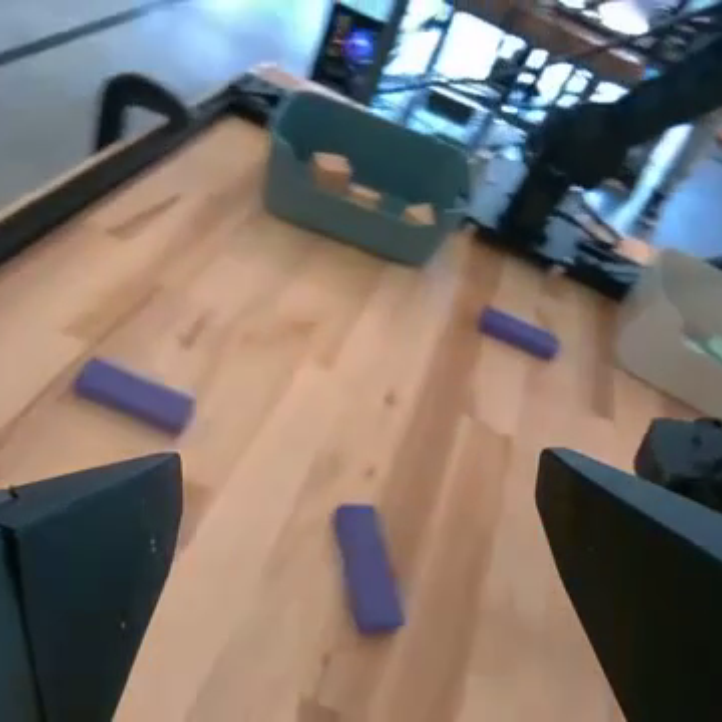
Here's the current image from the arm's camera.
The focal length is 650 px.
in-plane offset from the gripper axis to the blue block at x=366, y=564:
right by 1.1in, then down by 7.2in
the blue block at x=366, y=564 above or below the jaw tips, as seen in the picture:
below
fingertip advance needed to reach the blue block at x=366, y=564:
8.7in
